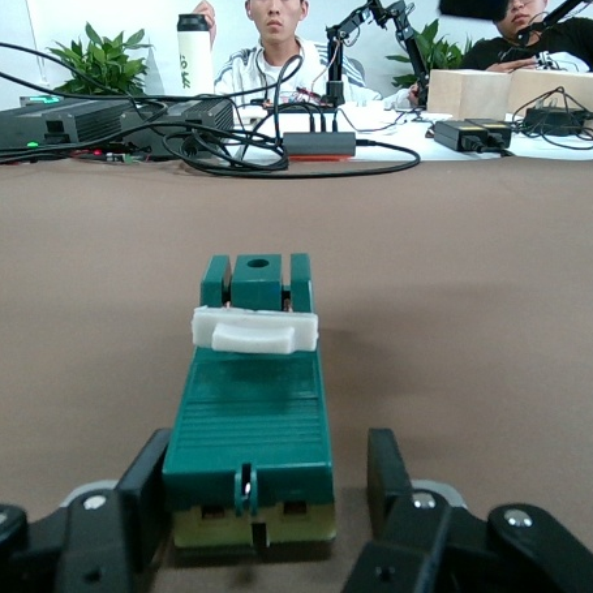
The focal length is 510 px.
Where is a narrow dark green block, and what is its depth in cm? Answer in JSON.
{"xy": [252, 417], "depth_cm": 14.1}
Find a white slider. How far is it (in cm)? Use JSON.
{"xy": [254, 331], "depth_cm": 15.0}
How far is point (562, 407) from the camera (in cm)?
19.1
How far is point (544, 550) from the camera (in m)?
0.10
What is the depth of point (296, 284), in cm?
18.4
